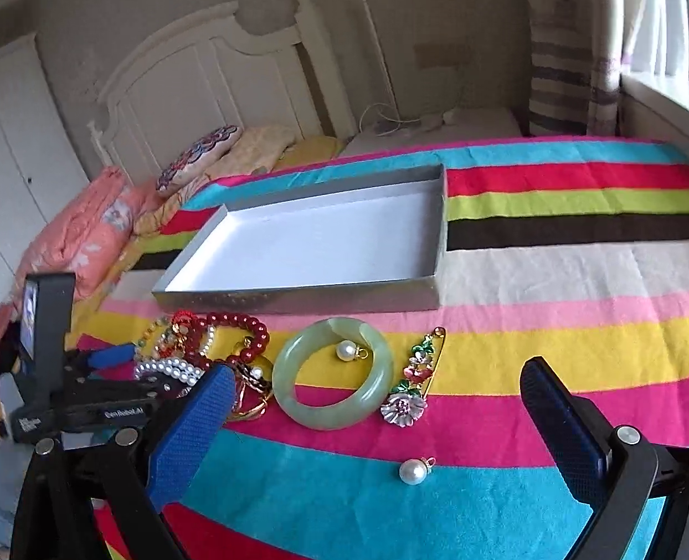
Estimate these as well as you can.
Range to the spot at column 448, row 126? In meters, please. That's 0.864 meters.
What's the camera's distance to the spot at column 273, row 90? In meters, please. 1.067 meters from the camera.
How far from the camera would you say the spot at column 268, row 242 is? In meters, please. The camera is 0.364 meters from the spot at column 268, row 242.
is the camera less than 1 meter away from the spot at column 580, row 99 yes
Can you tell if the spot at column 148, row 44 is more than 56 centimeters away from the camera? yes
